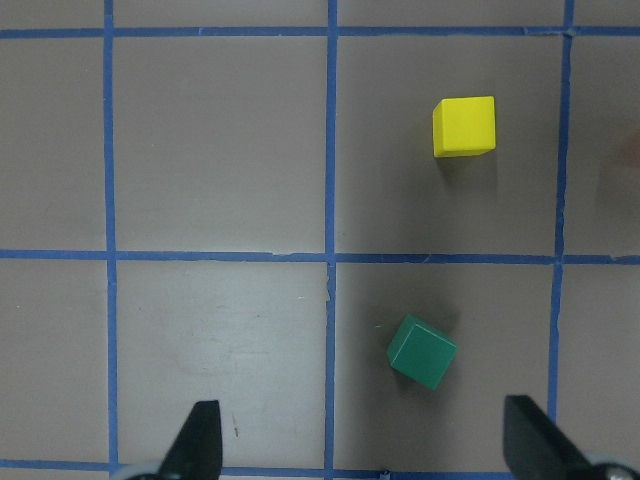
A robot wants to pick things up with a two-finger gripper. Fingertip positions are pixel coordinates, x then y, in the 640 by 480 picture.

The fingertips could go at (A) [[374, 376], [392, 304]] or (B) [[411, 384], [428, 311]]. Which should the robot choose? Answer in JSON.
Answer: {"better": "B", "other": "slips"}

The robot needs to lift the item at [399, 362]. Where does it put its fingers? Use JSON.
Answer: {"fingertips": [[381, 354], [457, 341]]}

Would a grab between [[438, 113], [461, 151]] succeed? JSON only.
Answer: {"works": false, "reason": "too_narrow"}

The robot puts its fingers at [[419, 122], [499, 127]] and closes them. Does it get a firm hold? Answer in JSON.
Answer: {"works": true}

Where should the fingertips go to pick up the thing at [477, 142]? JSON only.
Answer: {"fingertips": [[444, 92], [475, 168]]}

